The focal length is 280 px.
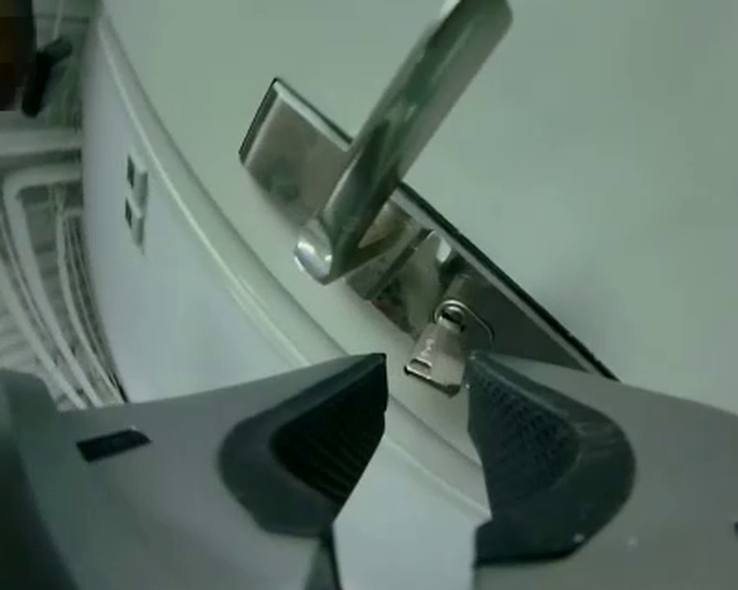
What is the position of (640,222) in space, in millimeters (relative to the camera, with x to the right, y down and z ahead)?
(134, -28, 97)

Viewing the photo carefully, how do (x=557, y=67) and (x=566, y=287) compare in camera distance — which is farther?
(x=566, y=287)

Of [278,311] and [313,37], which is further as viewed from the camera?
[278,311]

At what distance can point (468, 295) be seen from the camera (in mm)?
145

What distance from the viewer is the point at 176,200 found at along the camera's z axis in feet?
1.069

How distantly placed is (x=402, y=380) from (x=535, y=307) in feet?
0.356

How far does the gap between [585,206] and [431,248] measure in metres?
0.084

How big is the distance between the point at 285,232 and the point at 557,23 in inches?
8.49

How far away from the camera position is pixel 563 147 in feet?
0.331

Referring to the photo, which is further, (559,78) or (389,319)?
(389,319)

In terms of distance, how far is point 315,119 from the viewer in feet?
0.494

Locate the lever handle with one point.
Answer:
(413, 121)

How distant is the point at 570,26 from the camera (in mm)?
71

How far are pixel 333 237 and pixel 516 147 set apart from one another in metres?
0.100

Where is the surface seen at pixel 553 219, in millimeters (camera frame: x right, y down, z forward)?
(93, -35, 118)

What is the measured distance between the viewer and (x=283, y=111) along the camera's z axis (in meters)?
0.159

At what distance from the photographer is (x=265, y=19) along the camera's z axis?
0.464 ft

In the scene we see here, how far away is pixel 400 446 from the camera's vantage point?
0.988 feet

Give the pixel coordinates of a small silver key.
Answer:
(441, 354)
